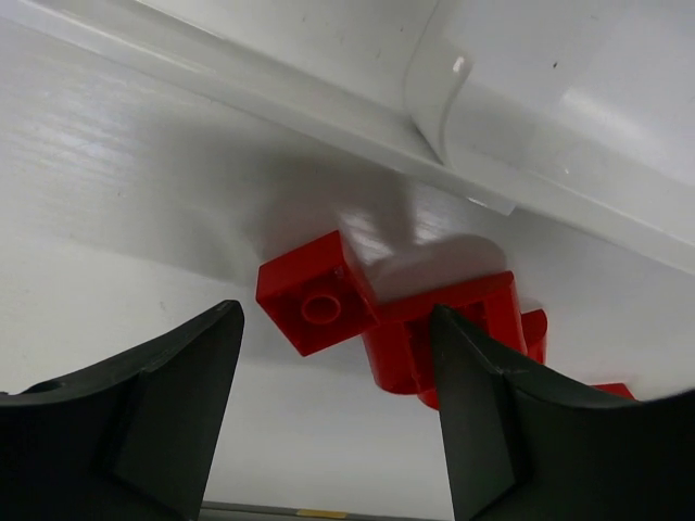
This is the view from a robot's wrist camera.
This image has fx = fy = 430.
is the tray at (543,130) nearer to camera compared to the surface at (19,49)

No

What's the distance to the surface at (134,409) from the camera position? Roughly is fine.

The depth is 77 mm.

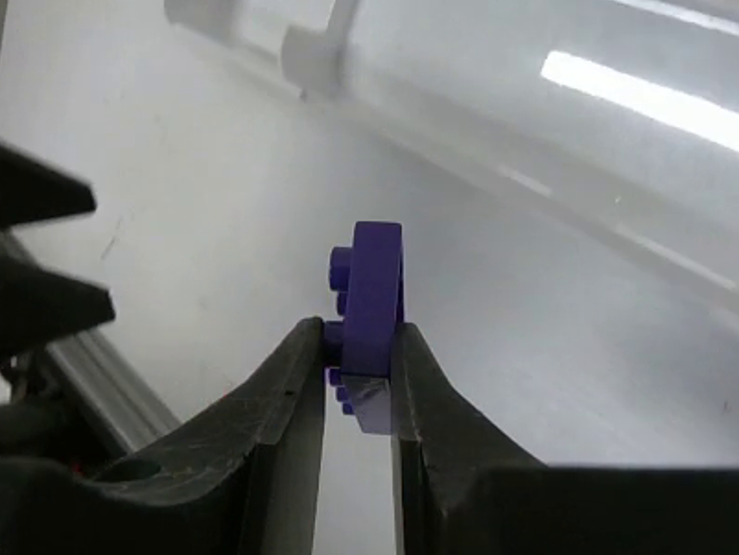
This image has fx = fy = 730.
is the white tray at (610,48) nearer to camera compared to the blue-purple lego at (371,303)

No

What's the distance to the surface at (266,271) from the camera position? Roughly is fine.

The depth is 404 mm.

